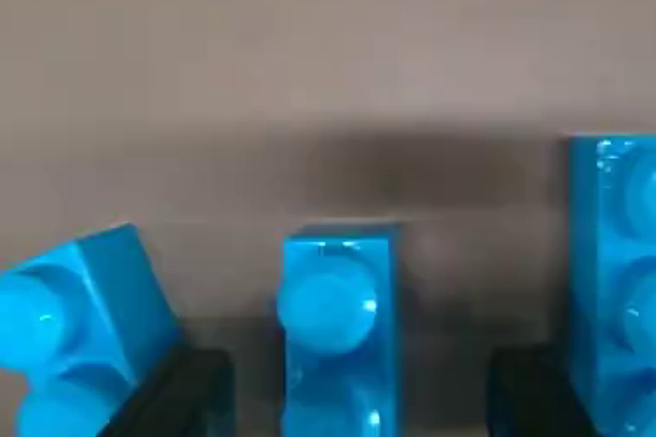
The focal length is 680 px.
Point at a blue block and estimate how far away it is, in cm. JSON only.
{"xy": [338, 319], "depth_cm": 17.7}
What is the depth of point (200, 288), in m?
0.234
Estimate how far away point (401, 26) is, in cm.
23.0
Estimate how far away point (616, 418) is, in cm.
18.4
